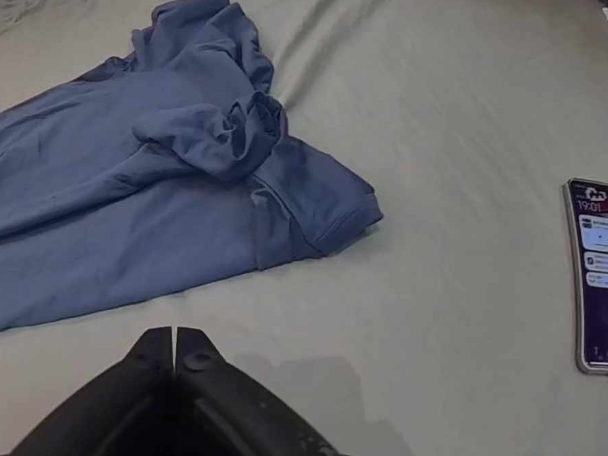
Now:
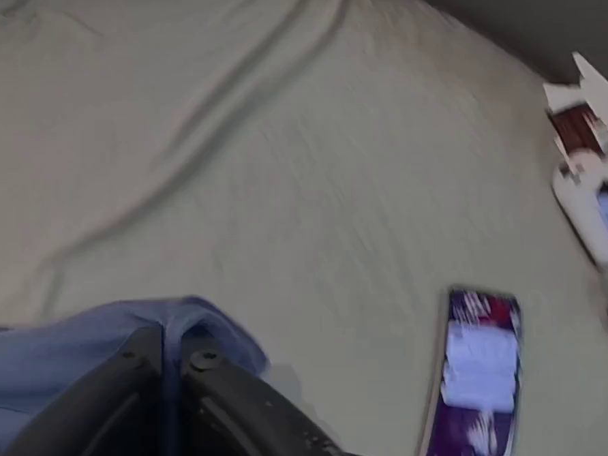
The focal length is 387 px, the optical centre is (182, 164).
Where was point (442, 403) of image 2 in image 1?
[588, 286]
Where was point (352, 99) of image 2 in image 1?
[433, 25]
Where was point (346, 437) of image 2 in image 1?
[512, 330]
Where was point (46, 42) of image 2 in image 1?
[108, 13]
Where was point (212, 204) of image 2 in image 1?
[327, 125]
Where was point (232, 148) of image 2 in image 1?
[332, 75]
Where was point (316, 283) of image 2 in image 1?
[449, 186]
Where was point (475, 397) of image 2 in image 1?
out of view
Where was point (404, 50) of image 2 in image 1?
out of view
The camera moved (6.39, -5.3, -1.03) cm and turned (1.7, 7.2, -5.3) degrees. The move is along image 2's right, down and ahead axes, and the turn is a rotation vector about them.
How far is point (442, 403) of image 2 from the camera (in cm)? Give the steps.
Match in image 1: (588, 286)
Lens distortion: too large to triangulate
Estimated depth ≈ 19.4 cm
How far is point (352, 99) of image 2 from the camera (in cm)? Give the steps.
Match in image 1: (433, 25)
Lens distortion: too large to triangulate
Estimated depth ≈ 46.1 cm
